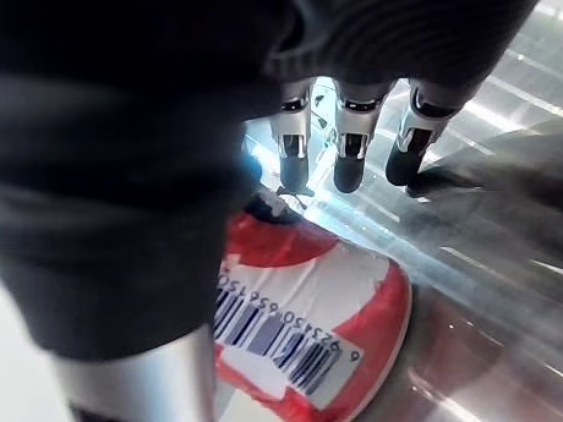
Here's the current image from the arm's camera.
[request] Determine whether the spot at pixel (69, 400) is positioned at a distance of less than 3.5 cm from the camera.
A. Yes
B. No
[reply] B
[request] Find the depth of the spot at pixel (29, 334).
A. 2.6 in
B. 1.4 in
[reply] A
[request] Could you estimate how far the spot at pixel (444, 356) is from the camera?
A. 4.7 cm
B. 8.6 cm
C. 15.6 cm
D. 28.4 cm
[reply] C
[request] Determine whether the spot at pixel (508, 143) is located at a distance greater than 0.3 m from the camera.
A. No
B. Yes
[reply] A
